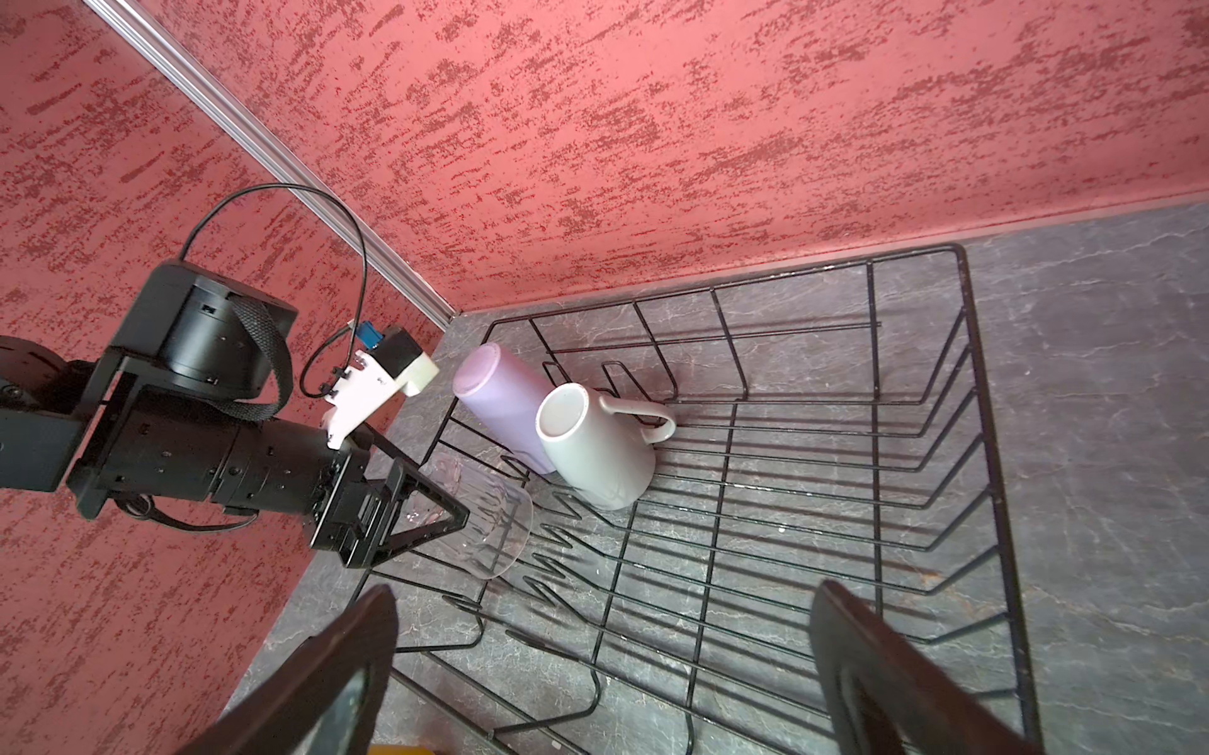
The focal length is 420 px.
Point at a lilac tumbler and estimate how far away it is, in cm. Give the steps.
Pixel: (501, 389)
Edge pixels: (492, 436), (541, 376)
Size in pixels = √((541 − 492)² + (436 − 376)²) = 77 px
Actual size ≈ 7.2 cm
Distance from the camera = focal length × actual size ÷ size in pixels = 420 × 7.2 ÷ 77 = 39.3 cm
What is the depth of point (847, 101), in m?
0.364
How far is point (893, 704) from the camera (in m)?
0.070
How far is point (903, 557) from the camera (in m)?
0.293
